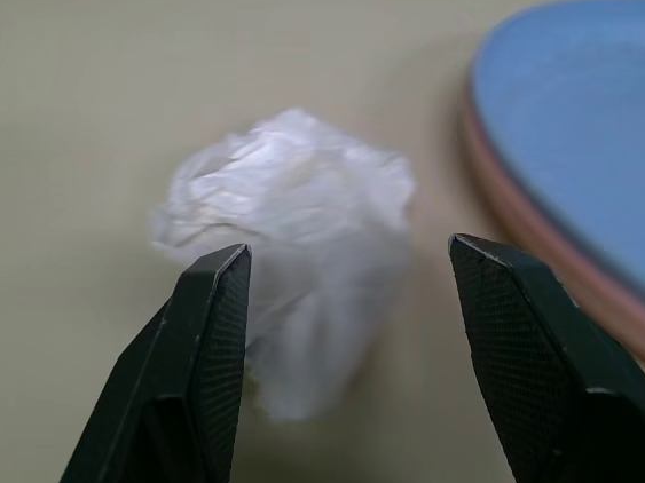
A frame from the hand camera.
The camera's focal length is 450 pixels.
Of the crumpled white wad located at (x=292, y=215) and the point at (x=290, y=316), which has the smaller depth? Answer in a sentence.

That would be the point at (x=290, y=316).

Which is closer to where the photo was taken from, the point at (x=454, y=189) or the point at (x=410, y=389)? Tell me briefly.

Closer: the point at (x=410, y=389)

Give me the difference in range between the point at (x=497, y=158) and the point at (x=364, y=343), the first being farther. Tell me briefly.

Just about 25 millimetres.

